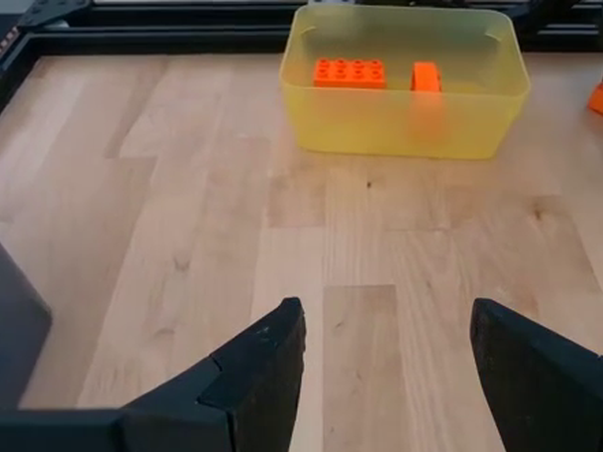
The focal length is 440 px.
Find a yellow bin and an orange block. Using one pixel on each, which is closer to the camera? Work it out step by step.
Yellow bin: at (393, 122), depth ≈ 33.8 cm
Orange block: at (358, 74), depth ≈ 39.3 cm
Compare the depths: 33.8 < 39.3
Answer: yellow bin
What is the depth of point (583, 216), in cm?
33.1
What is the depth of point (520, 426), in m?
0.082
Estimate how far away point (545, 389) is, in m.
0.073
